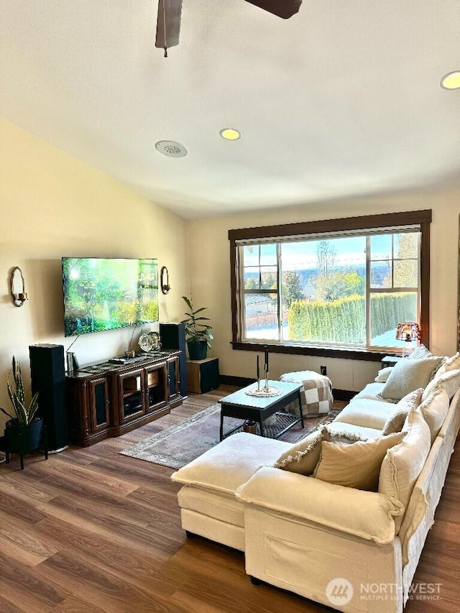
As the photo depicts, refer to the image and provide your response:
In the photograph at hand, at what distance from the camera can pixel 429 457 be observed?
198 cm

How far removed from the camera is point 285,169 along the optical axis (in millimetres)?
4199

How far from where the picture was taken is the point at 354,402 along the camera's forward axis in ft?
11.9

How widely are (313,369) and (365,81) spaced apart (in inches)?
138

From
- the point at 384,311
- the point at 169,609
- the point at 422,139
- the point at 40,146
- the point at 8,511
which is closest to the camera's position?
the point at 169,609

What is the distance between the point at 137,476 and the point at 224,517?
4.12 feet

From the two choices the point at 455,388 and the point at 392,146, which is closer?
the point at 455,388

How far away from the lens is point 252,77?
9.30 ft

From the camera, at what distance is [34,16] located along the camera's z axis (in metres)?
2.52

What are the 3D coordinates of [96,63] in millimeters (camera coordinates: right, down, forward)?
(-926, -1687, 2865)

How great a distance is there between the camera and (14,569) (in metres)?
2.23

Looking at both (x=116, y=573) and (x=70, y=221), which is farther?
(x=70, y=221)

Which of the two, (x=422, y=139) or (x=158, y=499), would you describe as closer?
(x=158, y=499)

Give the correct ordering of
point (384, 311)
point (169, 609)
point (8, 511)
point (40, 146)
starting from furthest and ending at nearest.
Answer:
1. point (384, 311)
2. point (40, 146)
3. point (8, 511)
4. point (169, 609)

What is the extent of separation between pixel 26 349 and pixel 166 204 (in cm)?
269

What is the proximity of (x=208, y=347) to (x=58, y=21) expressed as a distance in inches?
164

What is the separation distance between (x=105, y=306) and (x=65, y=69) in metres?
2.26

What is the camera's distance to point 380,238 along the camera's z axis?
4.89 meters

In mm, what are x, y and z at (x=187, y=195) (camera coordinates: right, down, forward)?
(-542, -1403, 5230)

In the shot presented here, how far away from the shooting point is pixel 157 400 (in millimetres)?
4797

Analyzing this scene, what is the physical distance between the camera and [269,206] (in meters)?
5.40

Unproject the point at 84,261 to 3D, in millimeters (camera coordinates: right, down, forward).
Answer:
(-1486, -462, 4215)

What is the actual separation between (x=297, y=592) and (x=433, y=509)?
0.96 metres
